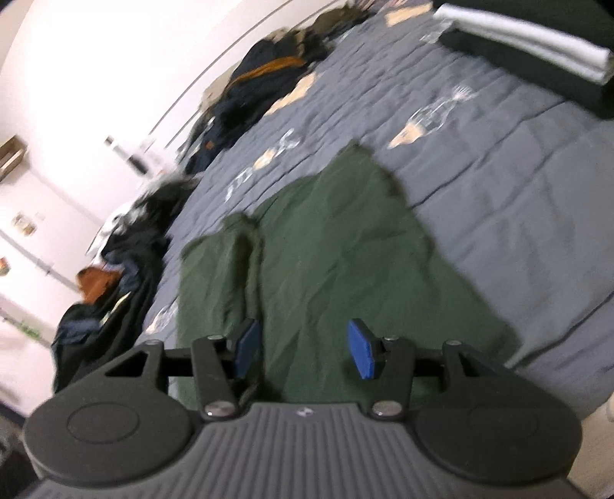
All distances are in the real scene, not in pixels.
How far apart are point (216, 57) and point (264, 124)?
108.5cm

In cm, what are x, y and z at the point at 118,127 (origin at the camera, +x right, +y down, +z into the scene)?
(-136.0, -94.7, 159.8)

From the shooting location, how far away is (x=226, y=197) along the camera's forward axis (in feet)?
1.940

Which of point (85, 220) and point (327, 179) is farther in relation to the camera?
point (85, 220)

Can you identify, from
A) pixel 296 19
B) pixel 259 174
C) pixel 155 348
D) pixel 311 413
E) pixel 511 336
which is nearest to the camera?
pixel 311 413

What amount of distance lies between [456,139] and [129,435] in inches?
12.68

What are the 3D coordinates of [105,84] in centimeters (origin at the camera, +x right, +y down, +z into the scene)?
(-138.2, -120.4, 134.5)

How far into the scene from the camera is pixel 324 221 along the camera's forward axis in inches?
10.71

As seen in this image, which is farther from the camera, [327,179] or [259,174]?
[259,174]

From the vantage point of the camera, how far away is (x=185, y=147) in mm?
1608

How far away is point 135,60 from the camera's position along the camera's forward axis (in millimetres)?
1284

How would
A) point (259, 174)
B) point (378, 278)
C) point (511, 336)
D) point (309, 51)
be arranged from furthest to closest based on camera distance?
point (309, 51) > point (259, 174) > point (378, 278) > point (511, 336)

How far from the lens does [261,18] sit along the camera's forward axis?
1.209 m

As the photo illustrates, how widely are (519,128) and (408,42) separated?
1.461 feet

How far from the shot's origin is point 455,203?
21.5 cm

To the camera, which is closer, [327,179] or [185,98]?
[327,179]

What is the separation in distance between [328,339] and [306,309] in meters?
0.037

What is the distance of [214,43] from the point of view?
128.9cm

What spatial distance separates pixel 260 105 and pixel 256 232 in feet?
2.251

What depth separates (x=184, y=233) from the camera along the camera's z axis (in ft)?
2.161

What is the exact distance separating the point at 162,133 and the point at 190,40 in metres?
0.677

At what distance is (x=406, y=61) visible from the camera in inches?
16.30

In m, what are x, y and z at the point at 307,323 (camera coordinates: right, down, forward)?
(0.002, 0.053, 0.228)
